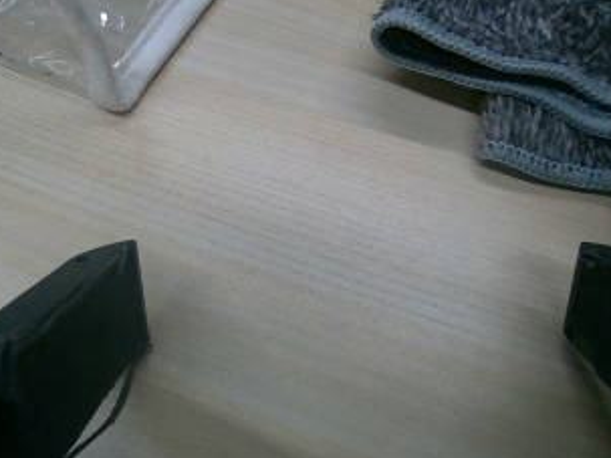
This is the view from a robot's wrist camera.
1. How far away from the viewer does pixel x=162, y=352 sit?
[1] 20.5 centimetres [2] 9.7 centimetres
[2] 9.7 centimetres
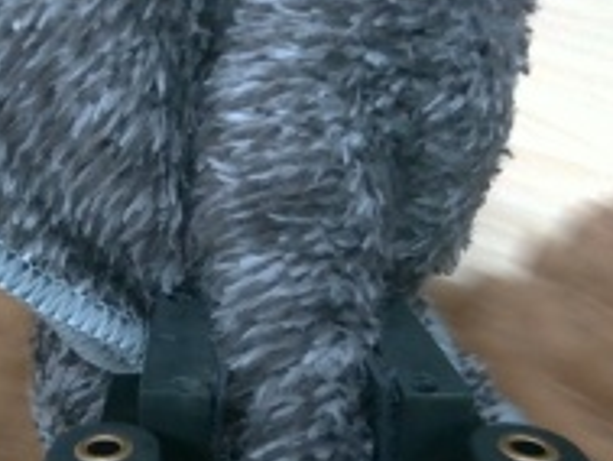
2. How far away from the viewer does pixel x=377, y=154 sit?
[1] 14.2 centimetres [2] 6.3 centimetres [3] 9.4 centimetres [4] 21.3 centimetres
[3] 9.4 centimetres
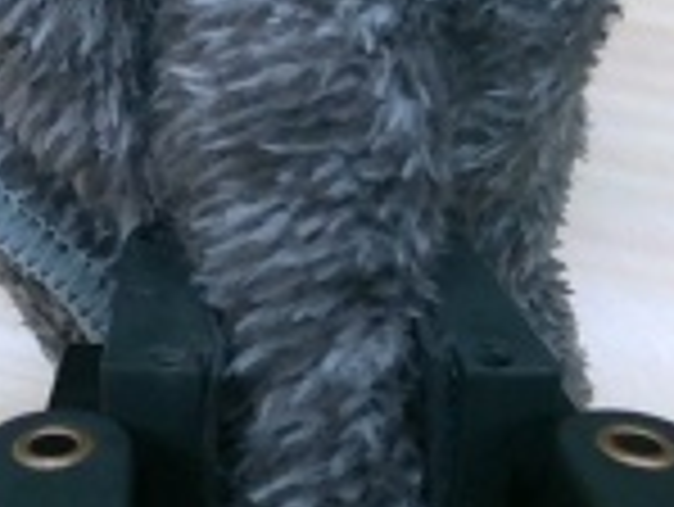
3. How far away from the viewer does pixel x=214, y=368 sit?
[1] 8.0 centimetres [2] 4.5 centimetres
[1] 8.0 centimetres
